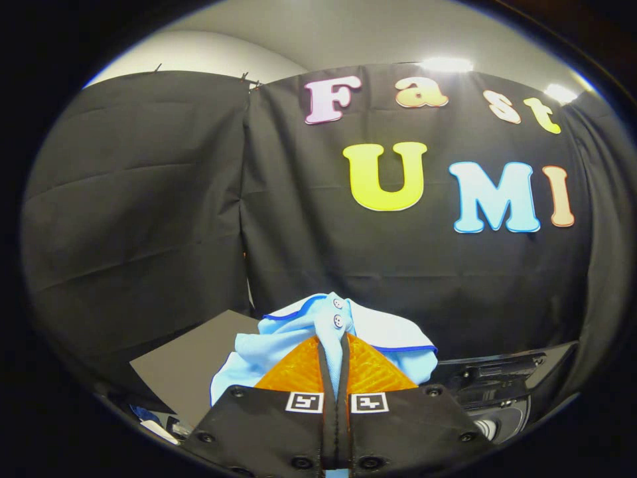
> Determine whether pixel (517,177) or the flat dark grey panel @ (195,364) is closer to the camera. Answer in a sentence.
Depth-wise, of pixel (517,177) and the flat dark grey panel @ (195,364), the nearer is the flat dark grey panel @ (195,364).
> Between pixel (507,218) and pixel (178,333), what's closest to the camera? Answer in a sentence.
From the camera's viewpoint, the closer of pixel (507,218) and pixel (178,333) is pixel (507,218).
> closer one? pixel (167,253) / pixel (405,306)
Answer in a sentence.
Depth-wise, of pixel (167,253) and pixel (405,306), the nearer is pixel (167,253).
> How much distance separates the camera from pixel (507,145)? No need to be exact. Answer in a sentence.
The distance between the lens and pixel (507,145) is 0.53 m.
